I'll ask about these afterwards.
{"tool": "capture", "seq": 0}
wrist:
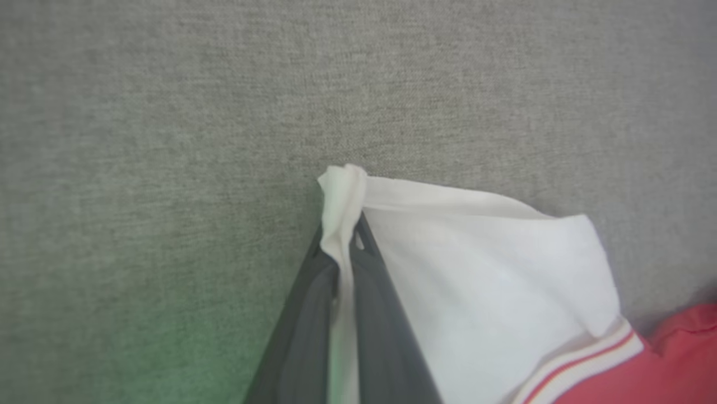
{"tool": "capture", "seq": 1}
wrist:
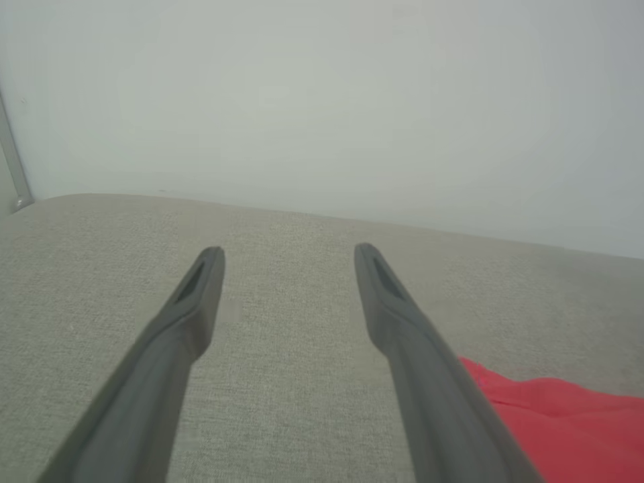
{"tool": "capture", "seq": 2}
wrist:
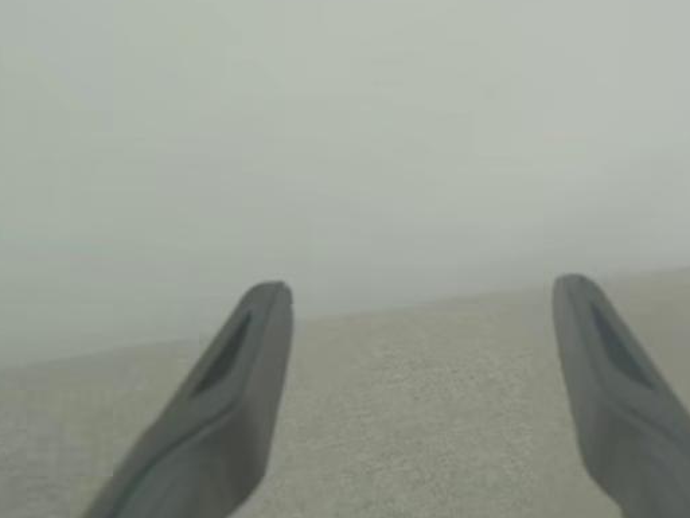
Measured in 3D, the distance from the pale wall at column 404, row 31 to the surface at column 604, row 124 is 8 inches.
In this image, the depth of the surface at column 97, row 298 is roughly 21 inches.
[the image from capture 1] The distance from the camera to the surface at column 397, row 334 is 3 inches.
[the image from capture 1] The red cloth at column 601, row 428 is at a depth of 9 inches.
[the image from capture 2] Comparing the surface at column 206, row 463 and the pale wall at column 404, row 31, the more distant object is the pale wall at column 404, row 31.
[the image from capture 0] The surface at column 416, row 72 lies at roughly 4 inches from the camera.
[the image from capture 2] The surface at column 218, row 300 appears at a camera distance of 22 inches.
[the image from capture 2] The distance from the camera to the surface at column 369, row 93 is 20 inches.
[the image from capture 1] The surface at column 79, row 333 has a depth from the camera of 10 inches.
